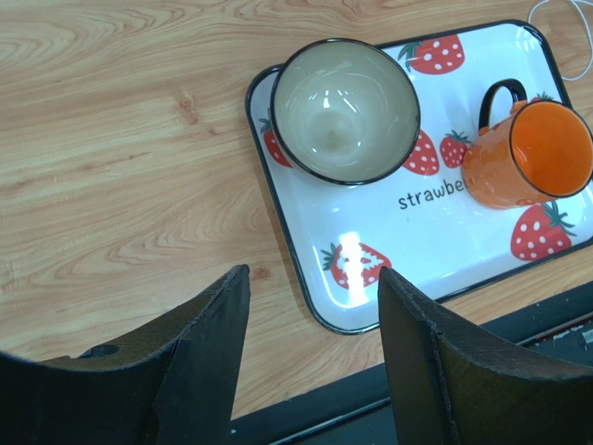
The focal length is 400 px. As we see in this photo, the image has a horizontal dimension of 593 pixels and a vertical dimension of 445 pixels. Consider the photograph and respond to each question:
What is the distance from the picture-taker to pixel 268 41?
409mm

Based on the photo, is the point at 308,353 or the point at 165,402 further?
the point at 308,353

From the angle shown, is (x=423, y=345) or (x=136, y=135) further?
(x=136, y=135)

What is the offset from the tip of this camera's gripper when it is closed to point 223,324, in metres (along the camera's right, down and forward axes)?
(-0.025, 0.006, -0.045)

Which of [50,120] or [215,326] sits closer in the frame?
[215,326]

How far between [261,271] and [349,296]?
0.087 meters

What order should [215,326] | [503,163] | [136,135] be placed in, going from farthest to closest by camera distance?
[136,135] → [503,163] → [215,326]

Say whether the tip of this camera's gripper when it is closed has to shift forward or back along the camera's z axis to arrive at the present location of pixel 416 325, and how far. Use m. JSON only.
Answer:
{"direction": "back", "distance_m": 0.058}

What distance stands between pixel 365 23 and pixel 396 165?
19.1 centimetres

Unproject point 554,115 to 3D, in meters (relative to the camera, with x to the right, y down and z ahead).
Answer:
(0.236, -0.098, 0.354)

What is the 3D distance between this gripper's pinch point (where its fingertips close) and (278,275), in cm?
23.0

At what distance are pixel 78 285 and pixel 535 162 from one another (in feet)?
1.465

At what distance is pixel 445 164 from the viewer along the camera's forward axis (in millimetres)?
416

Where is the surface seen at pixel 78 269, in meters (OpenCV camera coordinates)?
(-0.187, 0.041, 0.351)

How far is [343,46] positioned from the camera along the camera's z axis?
0.346m

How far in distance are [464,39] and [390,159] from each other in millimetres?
200

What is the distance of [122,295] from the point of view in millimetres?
353

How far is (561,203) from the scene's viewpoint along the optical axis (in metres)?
0.431

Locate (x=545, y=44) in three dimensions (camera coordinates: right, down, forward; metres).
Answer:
(0.283, -0.202, 0.439)

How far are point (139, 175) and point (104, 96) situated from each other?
8.1 cm

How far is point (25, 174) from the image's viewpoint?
35.6cm

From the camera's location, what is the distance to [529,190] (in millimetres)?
338

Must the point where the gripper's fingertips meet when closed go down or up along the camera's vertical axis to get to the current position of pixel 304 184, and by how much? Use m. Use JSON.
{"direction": "up", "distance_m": 0.057}

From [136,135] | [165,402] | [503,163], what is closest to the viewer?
[165,402]

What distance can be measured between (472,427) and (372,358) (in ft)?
1.105

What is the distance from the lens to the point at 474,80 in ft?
1.428

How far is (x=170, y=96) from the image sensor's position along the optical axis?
15.17 inches
